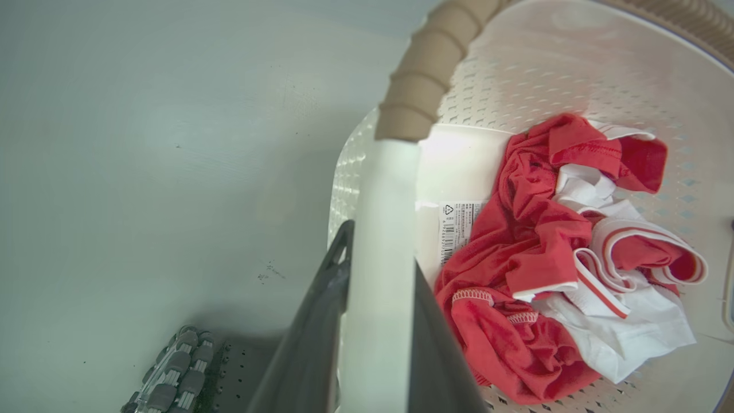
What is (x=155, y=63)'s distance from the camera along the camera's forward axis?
272mm

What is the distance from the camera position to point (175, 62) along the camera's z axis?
0.278m

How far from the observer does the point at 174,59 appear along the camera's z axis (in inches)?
10.91

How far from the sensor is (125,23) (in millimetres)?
259

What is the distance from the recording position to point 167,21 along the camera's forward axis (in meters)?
0.270

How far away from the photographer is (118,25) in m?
0.258

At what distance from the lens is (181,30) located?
27.6 centimetres

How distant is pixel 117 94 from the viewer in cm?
27.2

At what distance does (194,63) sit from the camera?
0.935ft
